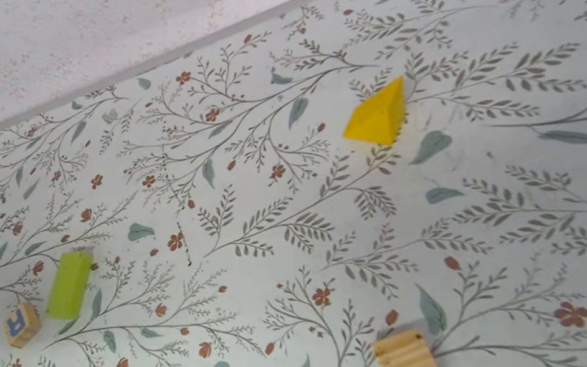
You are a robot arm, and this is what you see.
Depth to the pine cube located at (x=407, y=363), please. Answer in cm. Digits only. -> 25.5
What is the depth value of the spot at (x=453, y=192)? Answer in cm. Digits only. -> 31.8
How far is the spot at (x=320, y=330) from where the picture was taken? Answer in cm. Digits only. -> 29.1
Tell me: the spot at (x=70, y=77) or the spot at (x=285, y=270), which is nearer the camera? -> spot at (x=285, y=270)
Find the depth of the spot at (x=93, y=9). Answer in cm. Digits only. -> 49.5
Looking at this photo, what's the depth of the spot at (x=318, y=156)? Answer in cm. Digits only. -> 36.7
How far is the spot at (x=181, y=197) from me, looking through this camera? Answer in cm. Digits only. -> 38.9
